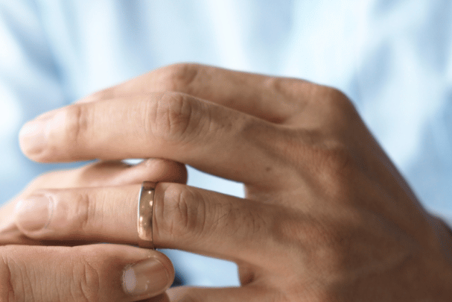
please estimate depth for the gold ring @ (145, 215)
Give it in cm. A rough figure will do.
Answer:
About 18 cm.
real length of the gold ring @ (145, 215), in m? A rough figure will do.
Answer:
About 0.02 m.
